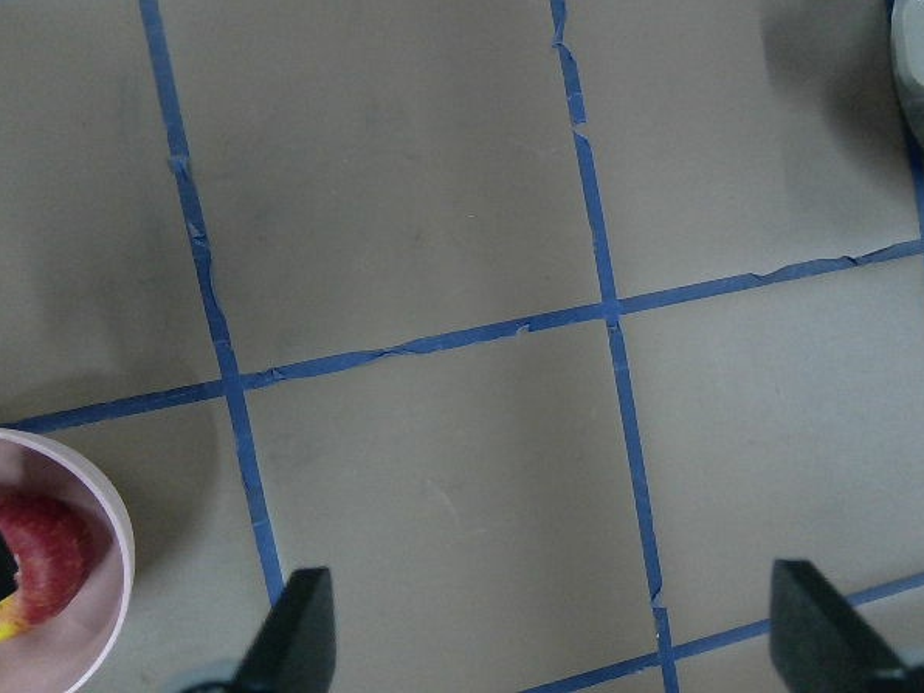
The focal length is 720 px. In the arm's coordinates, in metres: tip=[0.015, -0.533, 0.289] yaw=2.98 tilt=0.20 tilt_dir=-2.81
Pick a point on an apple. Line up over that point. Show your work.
Apple: pixel (47, 537)
Spot straight below the gripper: (433, 418)
Offset right in the image ≈ -0.205 m
Offset up in the image ≈ -0.049 m
Image right, in the arm's axes = (cos(yaw), sin(yaw)) = (cos(2.98), sin(2.98)) = (-0.987, 0.161)
Image up, in the arm's axes = (-sin(yaw), cos(yaw)) = (-0.161, -0.987)
Move = offset right × image right + offset up × image up = -0.205 × (-0.987, 0.161) + (-0.049) × (-0.161, -0.987) = (0.210, 0.015) m
Target = tip + move = (0.015, -0.533) + (0.210, 0.015) = (0.225, -0.518) m
Length of the move = √(0.210² + 0.015²) = 0.211 m
Already lined up (within 0.02 m)? 0.211 ≥ 0.02, so no
